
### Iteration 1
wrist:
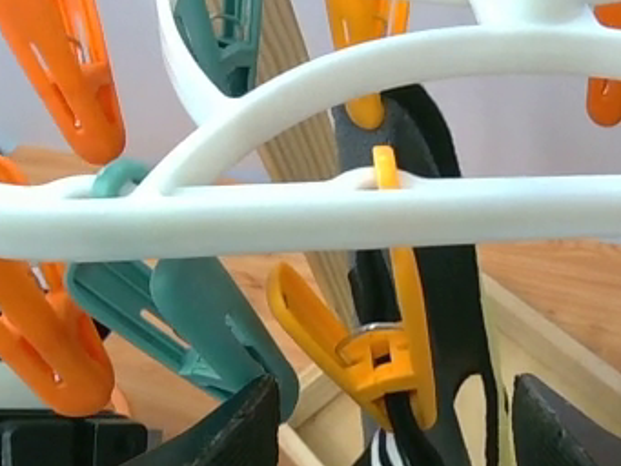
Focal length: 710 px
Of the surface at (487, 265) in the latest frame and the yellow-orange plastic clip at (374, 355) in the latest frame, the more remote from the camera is the surface at (487, 265) in the latest frame.

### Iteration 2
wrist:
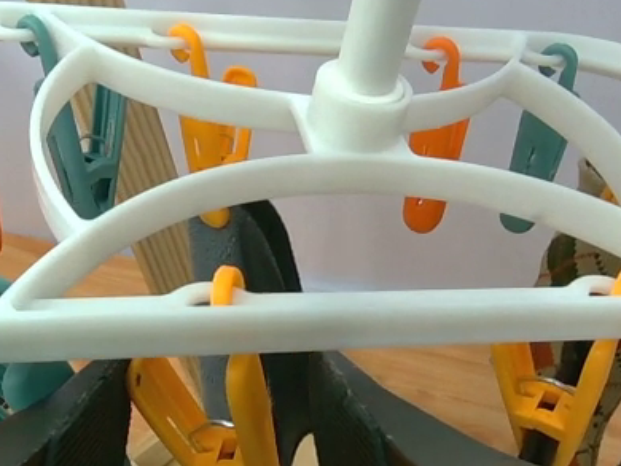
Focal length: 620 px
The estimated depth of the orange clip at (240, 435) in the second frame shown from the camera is 12.6cm.

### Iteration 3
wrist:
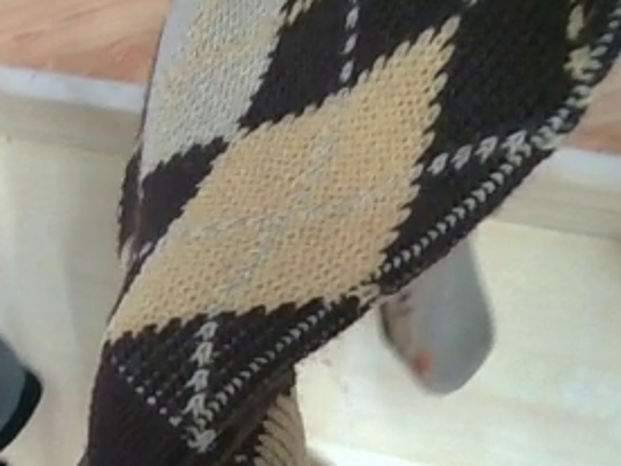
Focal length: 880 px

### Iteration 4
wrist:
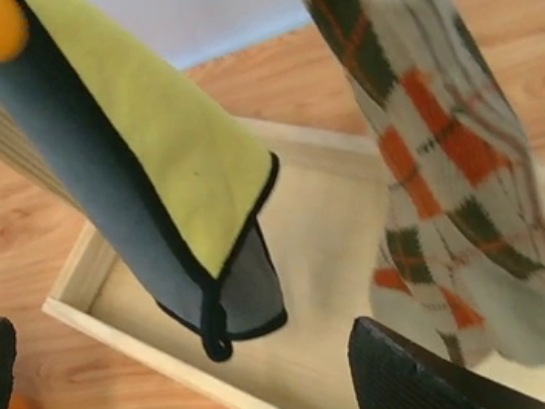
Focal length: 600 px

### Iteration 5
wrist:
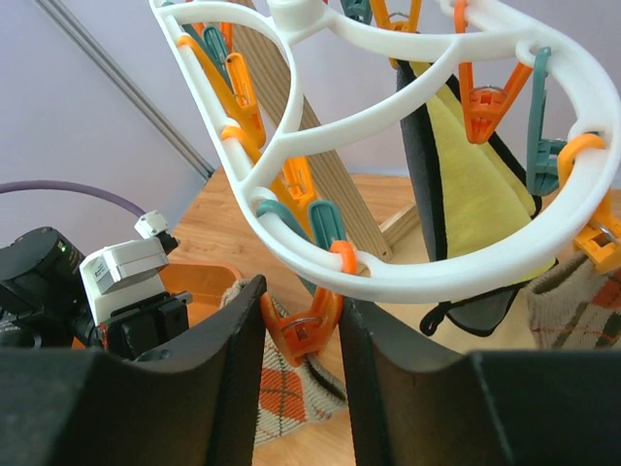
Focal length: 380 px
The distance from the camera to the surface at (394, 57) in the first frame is 13.5cm.
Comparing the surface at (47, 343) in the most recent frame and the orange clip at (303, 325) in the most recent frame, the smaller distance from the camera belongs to the orange clip at (303, 325) in the most recent frame.

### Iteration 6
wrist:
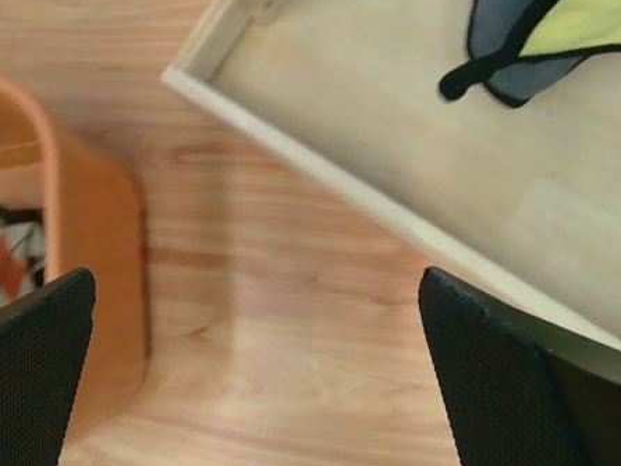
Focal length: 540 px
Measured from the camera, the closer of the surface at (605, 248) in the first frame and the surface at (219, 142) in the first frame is the surface at (219, 142) in the first frame.
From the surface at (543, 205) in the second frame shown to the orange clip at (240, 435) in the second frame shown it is 8.7cm.
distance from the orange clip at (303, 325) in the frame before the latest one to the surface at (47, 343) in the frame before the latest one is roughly 30.8cm
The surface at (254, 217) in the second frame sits 22.5cm from the camera.
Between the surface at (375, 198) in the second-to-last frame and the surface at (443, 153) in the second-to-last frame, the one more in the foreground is the surface at (443, 153) in the second-to-last frame.
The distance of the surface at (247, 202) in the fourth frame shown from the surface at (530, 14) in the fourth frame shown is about 35.4cm.
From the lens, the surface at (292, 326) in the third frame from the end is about 49.7cm away.
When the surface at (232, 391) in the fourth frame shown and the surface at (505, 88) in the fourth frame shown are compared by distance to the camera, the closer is the surface at (232, 391) in the fourth frame shown.
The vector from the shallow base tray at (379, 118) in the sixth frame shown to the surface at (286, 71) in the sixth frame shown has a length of 9.4cm.
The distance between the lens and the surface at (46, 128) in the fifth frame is 82.8cm.
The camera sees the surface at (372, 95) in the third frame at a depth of 8.7cm.
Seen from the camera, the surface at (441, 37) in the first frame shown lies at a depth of 13.9cm.
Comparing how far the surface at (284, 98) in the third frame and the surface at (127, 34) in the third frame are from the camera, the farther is the surface at (127, 34) in the third frame.
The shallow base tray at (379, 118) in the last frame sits 45.4cm from the camera.
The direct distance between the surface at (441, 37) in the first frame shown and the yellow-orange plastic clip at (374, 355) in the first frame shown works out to 6.5cm.
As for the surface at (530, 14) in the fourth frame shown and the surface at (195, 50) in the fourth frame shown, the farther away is the surface at (195, 50) in the fourth frame shown.
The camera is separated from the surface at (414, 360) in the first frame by 14.4cm.
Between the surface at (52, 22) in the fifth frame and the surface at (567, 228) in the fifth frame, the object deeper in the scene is the surface at (52, 22) in the fifth frame.
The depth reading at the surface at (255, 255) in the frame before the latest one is 82.2cm.
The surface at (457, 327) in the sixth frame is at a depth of 12.9cm.
